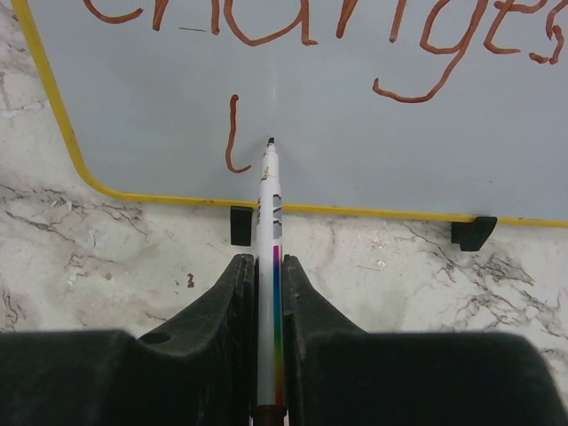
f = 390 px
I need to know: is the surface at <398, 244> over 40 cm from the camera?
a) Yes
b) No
b

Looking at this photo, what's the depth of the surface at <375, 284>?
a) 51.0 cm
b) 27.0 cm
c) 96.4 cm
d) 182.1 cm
b

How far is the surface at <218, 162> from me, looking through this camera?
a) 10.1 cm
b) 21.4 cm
b

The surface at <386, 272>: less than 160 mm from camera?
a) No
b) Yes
a

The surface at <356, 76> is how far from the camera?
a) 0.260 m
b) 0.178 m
b

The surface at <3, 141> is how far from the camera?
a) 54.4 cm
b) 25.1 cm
b

